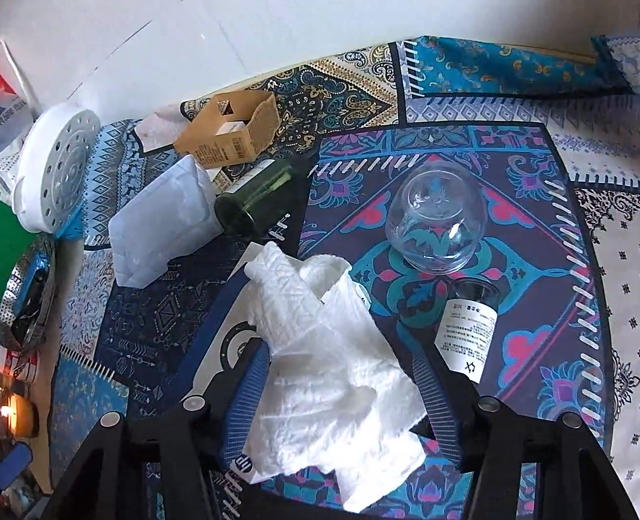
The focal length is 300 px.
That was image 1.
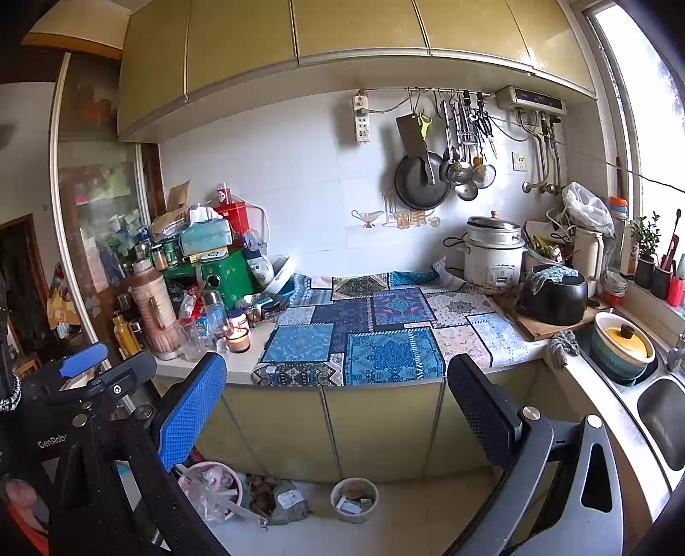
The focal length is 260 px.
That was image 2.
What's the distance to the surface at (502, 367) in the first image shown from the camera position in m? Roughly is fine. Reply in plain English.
About 0.12 meters.
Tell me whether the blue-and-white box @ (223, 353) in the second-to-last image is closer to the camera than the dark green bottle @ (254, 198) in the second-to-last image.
yes
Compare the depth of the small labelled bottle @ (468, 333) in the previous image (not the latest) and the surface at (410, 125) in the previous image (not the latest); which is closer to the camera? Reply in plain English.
The small labelled bottle @ (468, 333) in the previous image (not the latest) sits closer.
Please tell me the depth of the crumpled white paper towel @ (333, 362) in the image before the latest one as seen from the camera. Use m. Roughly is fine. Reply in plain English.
Roughly 0.11 meters.
